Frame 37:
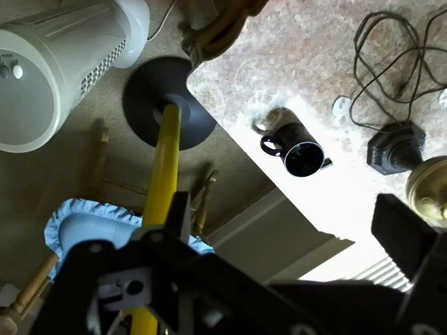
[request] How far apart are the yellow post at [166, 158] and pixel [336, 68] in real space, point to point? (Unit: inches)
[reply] Roughly 17.2 in
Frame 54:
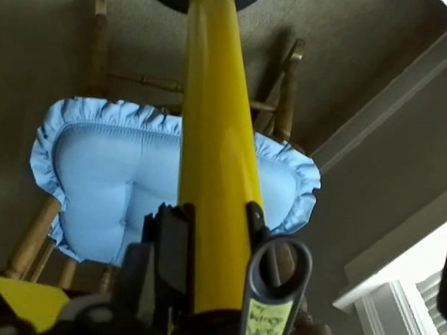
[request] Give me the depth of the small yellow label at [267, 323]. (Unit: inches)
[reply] Roughly 8.6 in
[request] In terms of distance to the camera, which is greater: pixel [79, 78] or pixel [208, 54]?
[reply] Pixel [79, 78]
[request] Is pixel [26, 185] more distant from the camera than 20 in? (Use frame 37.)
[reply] Yep
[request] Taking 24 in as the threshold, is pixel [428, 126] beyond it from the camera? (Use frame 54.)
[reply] Yep
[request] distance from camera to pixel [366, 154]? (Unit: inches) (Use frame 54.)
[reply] Roughly 51.2 in
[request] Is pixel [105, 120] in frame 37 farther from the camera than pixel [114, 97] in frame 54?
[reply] Yep
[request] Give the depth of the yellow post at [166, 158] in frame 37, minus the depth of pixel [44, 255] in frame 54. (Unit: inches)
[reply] -5.4 in
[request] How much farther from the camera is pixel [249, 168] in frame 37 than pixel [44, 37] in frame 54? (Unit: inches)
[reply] 8.7 in
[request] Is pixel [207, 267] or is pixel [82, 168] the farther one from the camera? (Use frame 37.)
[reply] Pixel [82, 168]
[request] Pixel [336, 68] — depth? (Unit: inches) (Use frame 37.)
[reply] Roughly 27.1 in
